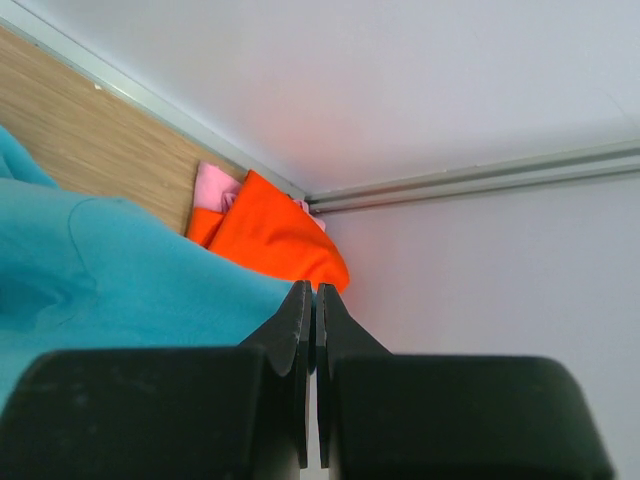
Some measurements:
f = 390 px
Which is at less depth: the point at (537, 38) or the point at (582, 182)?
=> the point at (537, 38)
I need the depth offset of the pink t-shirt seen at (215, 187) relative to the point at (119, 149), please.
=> 2.8 inches
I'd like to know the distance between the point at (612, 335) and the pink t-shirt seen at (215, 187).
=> 18.3 inches
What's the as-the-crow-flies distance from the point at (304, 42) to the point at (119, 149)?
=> 9.2 inches
